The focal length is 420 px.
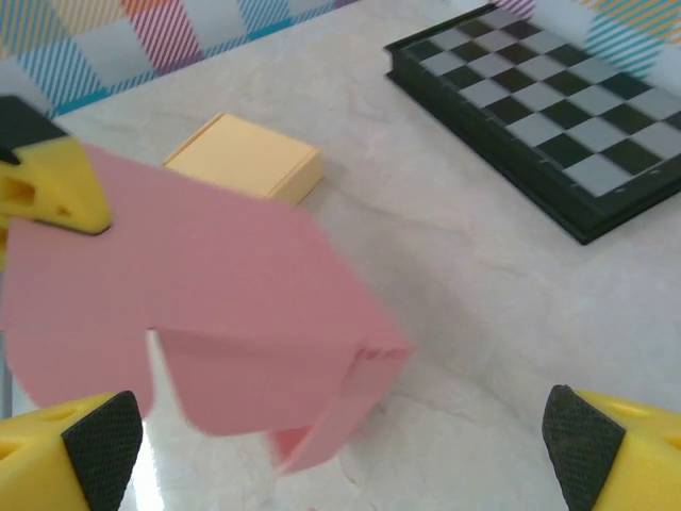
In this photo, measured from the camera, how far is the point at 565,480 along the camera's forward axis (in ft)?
0.281

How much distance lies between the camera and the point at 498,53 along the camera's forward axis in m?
0.508

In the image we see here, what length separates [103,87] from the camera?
0.698 meters

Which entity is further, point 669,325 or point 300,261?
point 669,325

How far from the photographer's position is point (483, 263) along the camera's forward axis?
38.8 cm

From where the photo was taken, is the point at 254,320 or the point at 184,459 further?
the point at 184,459

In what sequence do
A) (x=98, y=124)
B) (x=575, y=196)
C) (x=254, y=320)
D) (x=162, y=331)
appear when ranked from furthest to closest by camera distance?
(x=98, y=124) > (x=575, y=196) > (x=254, y=320) > (x=162, y=331)

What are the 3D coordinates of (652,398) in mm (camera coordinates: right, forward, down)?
(232, 303, 104)

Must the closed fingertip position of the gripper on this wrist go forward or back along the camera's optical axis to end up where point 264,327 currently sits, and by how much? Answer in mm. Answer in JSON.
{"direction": "forward", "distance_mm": 84}

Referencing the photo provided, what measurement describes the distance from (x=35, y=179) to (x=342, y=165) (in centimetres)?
37.2

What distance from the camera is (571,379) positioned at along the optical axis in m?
0.318

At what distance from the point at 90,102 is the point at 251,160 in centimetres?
44.0

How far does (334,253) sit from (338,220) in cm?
16.9

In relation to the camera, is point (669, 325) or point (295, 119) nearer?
point (669, 325)

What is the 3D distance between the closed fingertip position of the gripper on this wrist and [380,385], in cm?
14.6

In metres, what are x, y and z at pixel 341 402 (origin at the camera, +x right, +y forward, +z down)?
(0.003, 0.223, 0.078)

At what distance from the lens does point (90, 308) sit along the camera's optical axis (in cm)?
13.3

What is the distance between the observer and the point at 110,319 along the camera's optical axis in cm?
13.4

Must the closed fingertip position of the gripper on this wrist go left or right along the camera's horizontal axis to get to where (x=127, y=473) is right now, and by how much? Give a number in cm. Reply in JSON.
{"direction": "left", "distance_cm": 4.6}

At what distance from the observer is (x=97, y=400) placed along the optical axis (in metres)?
0.083

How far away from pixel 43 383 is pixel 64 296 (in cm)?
2.9

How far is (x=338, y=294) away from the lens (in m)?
0.234

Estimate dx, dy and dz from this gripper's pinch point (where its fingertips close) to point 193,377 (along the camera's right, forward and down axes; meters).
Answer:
(-0.056, 0.066, 0.011)

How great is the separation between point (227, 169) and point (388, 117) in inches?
8.58

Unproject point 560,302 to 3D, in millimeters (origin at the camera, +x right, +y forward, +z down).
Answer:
(192, 355, 39)

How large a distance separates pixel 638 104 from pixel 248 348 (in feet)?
1.542

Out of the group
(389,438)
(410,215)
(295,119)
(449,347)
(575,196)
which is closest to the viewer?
(389,438)
